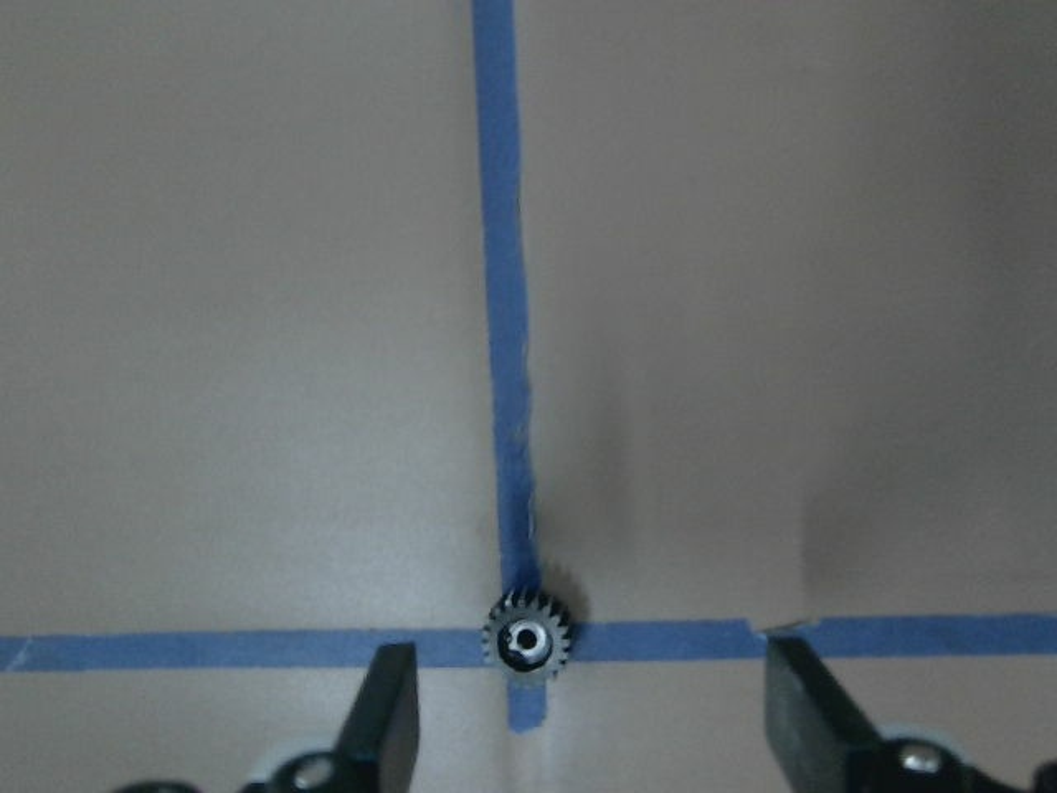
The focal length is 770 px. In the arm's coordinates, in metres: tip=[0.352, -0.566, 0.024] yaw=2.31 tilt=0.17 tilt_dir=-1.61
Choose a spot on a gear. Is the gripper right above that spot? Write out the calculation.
Gear: at (526, 636)
Going straight down, the gripper lands at: (595, 631)
Gap right in the image ≈ -0.017 m
Gap up in the image ≈ 0.001 m
Image right, in the arm's axes = (cos(yaw), sin(yaw)) = (cos(2.31), sin(2.31)) = (-0.674, 0.739)
Image up, in the arm's axes = (-sin(yaw), cos(yaw)) = (-0.739, -0.674)
Move = gap right × image right + gap up × image up = -0.017 × (-0.674, 0.739) + 0.001 × (-0.739, -0.674) = (0.011, -0.013) m
Goal = tip + move = (0.352, -0.566) + (0.011, -0.013) = (0.363, -0.579) m
Distance to move = √(0.011² + (-0.013)²) = 0.017 m
Lined up (within 0.02 m)? 0.017 < 0.02, so yes
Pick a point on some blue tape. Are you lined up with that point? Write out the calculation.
Blue tape: at (516, 389)
Going straight down, the gripper lands at: (595, 631)
Gap right in the image ≈ -0.018 m
Gap up in the image ≈ 0.061 m
Image right, in the arm's axes = (cos(yaw), sin(yaw)) = (cos(2.31), sin(2.31)) = (-0.674, 0.739)
Image up, in the arm's axes = (-sin(yaw), cos(yaw)) = (-0.739, -0.674)
Move = gap right × image right + gap up × image up = -0.018 × (-0.674, 0.739) + 0.061 × (-0.739, -0.674) = (-0.033, -0.054) m
Goal = tip + move = (0.352, -0.566) + (-0.033, -0.054) = (0.319, -0.620) m
Distance to move = √((-0.033)² + (-0.054)²) = 0.063 m
Lined up (within 0.02 m)? 0.063 ≥ 0.02, so no
